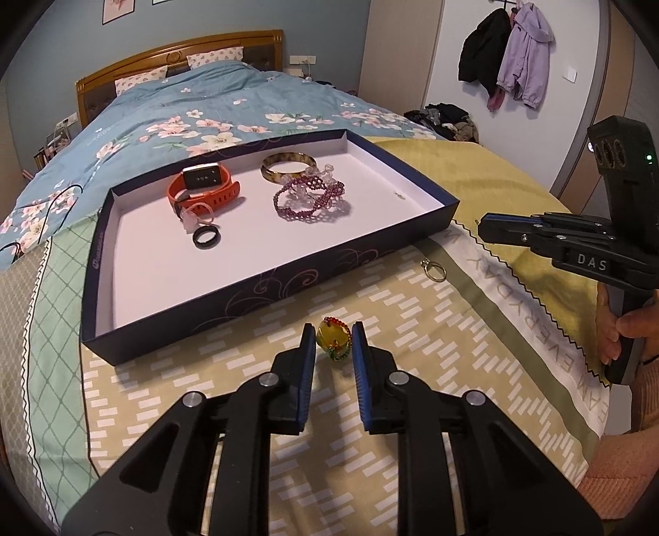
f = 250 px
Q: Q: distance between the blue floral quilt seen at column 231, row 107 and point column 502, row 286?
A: Approx. 99.6 cm.
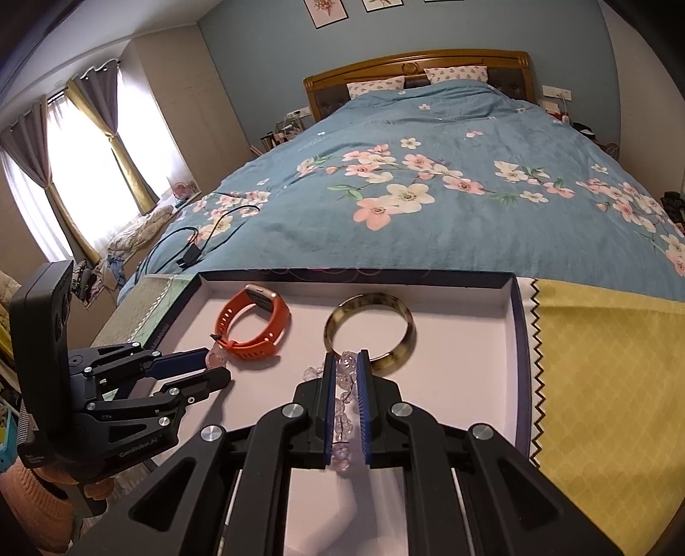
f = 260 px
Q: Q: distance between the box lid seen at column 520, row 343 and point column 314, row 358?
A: Approx. 13.2 cm.
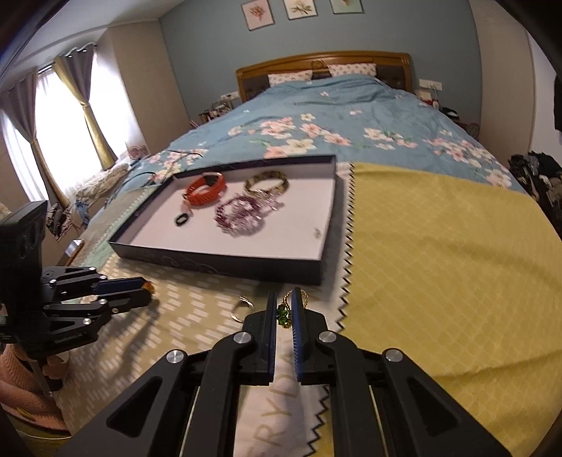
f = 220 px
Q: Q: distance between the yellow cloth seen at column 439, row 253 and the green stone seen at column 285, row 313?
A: Approx. 14.9 cm.
